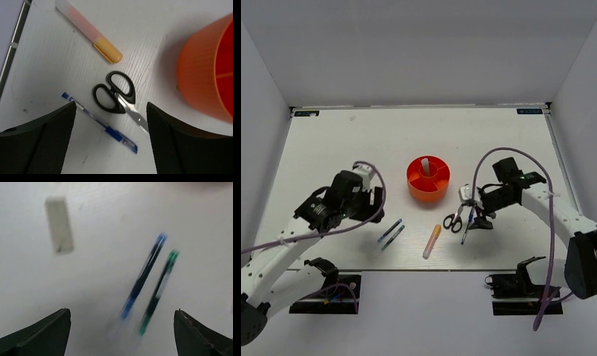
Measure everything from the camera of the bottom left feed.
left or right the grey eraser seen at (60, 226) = Left
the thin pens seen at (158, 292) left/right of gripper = Right
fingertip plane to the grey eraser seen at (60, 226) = 13 centimetres
